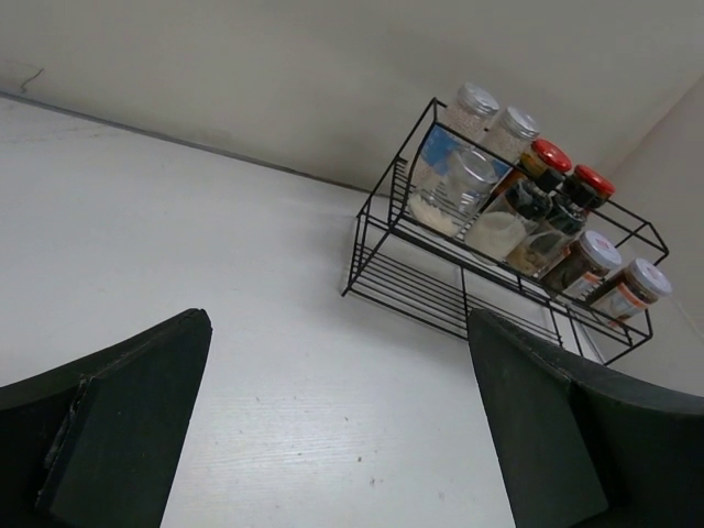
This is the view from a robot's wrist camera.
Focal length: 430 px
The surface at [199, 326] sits 14.2cm from the camera.
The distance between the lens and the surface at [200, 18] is 57.3cm.
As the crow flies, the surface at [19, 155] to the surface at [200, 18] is 29.1cm.
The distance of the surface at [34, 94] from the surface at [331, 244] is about 47.3cm.
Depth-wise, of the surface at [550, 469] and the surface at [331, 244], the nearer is the surface at [550, 469].
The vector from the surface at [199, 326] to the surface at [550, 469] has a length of 10.9cm.
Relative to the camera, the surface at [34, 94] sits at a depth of 60.1cm.
